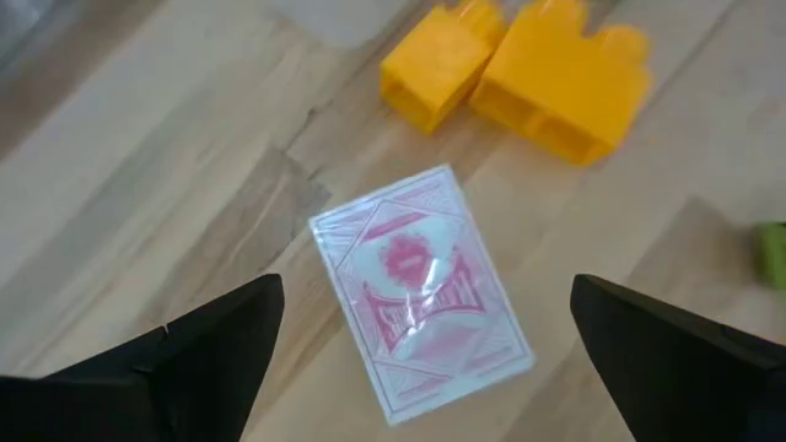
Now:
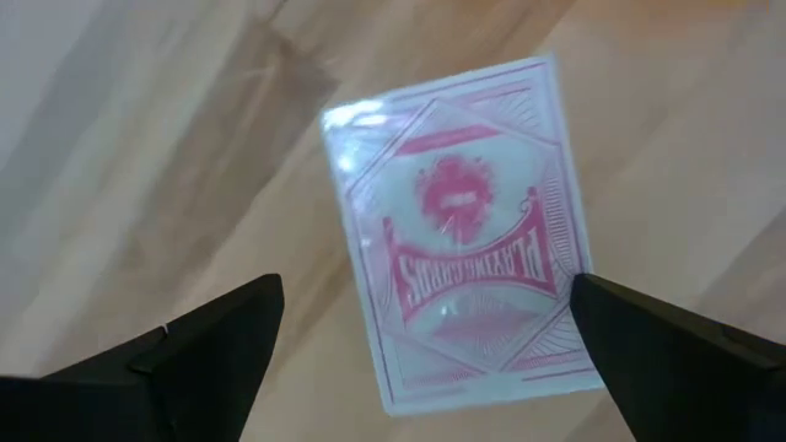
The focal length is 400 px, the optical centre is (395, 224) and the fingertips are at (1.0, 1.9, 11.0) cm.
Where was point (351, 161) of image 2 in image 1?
[335, 249]
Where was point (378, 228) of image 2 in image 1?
[360, 291]
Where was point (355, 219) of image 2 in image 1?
[343, 287]
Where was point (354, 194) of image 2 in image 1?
[340, 271]
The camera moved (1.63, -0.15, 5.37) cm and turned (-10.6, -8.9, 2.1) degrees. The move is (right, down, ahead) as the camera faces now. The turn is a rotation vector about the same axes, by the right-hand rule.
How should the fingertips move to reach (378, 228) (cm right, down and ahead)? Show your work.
In image 1: (360, 291)
Lens distortion: small
Corrected for the turn = (360, 291) rotated by (10.6, 8.9, -2.1) degrees = (424, 216)
Disparity in x = 424 − 378 = 46 px
Pixels from centre = 424 − 395 = 29 px
Depth = (focal length × move right − pixels from centre × move ahead) / disparity = (400 × 1.63 − 29 × 5.37) / 46 = (652 − 155.73) / 46 = 496.27 / 46 = 10.8 cm
Right of the camera = (x − centre x) × depth / focal length = (378 − 395) × 10.8 / 400 = -0.5 cm
Down from the camera = (y − centre y) × depth / focal length = (228 − 224) × 10.8 / 400 = 0.1 cm
From the fingertips = (right, down, depth) − fingertips = (-0.5, 0.1, 10.8) − (1.0, 1.9, 11.0) = (-1.5, -1.8, -0.2) cm
Between the fingers? maybe
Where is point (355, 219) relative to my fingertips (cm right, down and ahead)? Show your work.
In image 1: (343, 287)
Lens distortion: small
Corrected for the turn = (343, 287) rotated by (10.6, 8.9, -2.1) degrees = (407, 213)
Disparity in x = 407 − 355 = 52 px
Pixels from centre = 407 − 395 = 12 px
Depth = (focal length × move right − pixels from centre × move ahead) / disparity = (400 × 1.63 − 12 × 5.37) / 52 = (652 − 64.44) / 52 = 587.56 / 52 = 11.3 cm
Right of the camera = (x − centre x) × depth / focal length = (355 − 395) × 11.3 / 400 = -1.1 cm
Down from the camera = (y − centre y) × depth / focal length = (219 − 224) × 11.3 / 400 = -0.1 cm
From the fingertips = (right, down, depth) − fingertips = (-1.1, -0.1, 11.3) − (1.0, 1.9, 11.0) = (-2.1, -2.0, 0.3) cm
Between the fingers? no
